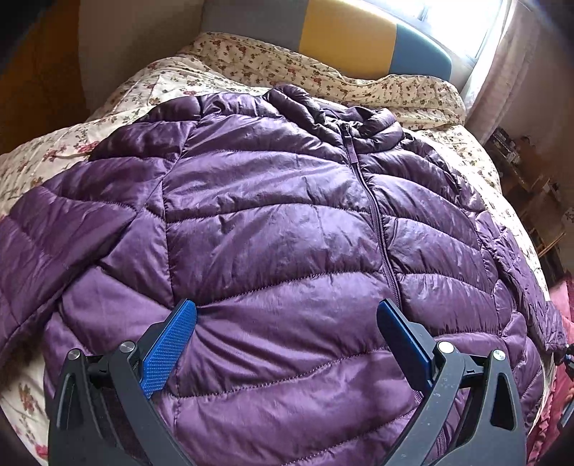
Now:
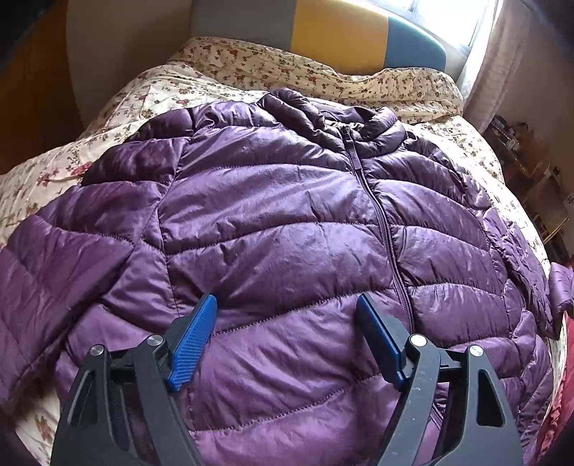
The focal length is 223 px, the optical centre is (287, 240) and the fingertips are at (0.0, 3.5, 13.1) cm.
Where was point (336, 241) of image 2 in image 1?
[329, 223]
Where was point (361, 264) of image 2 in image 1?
[352, 245]
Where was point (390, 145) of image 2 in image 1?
[386, 143]
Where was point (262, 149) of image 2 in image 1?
[264, 137]
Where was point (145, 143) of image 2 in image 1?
[154, 124]
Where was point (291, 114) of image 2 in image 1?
[294, 108]
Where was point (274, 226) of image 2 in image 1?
[272, 204]
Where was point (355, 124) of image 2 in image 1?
[355, 122]
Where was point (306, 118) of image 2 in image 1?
[308, 112]
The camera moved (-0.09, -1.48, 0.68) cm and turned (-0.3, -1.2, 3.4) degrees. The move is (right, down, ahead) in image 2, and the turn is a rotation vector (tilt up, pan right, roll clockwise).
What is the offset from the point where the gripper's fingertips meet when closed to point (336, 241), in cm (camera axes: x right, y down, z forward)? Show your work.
Same point in image 1: (329, 223)
Lens distortion: small
Without the rotation = (329, 223) rotated by (0.3, 1.2, -3.4) degrees = (333, 219)
Shift in y = 219 - 241 = -22 px
Pixels from centre = 219 - 240 = -21 px
Depth = (focal length × move down - pixels from centre × move ahead) / shift = (223 × (-1.48) - (-21) × 0.68) / (-22) = (-330.04 - (-14.28)) / (-22) = -315.76 / (-22) = 14.4 cm
Right of the camera = (x - centre x) × depth / focal length = (336 - 287) × 14.4 / 223 = 3.2 cm
Down from the camera = (y - centre y) × depth / focal length = (241 - 240) × 14.4 / 223 = 0.1 cm
Offset = (right, down, depth) - fingertips = (3.2, 0.1, 14.4) - (0.0, 3.5, 13.1) = (3.2, -3.4, 1.3) cm
Would the fingertips close on that exact spot? no
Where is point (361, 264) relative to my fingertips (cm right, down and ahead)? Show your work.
Same point in image 1: (352, 245)
Lens distortion: small
Without the rotation = (352, 245) rotated by (0.3, 1.2, -3.4) degrees = (357, 240)
Shift in y = 240 - 264 = -24 px
Pixels from centre = 240 - 240 = 0 px
Depth = (focal length × move down - pixels from centre × move ahead) / shift = (223 × (-1.48) - 0 × 0.68) / (-24) = (-330.04 - 0) / (-24) = -330.04 / (-24) = 13.8 cm
Right of the camera ≈ 4.8 cm
Down from the camera ≈ 1.5 cm
Offset = (right, down, depth) - fingertips = (4.8, 1.5, 13.8) - (0.0, 3.5, 13.1) = (4.8, -2.0, 0.7) cm
Would the fingertips close on that exact spot? maybe
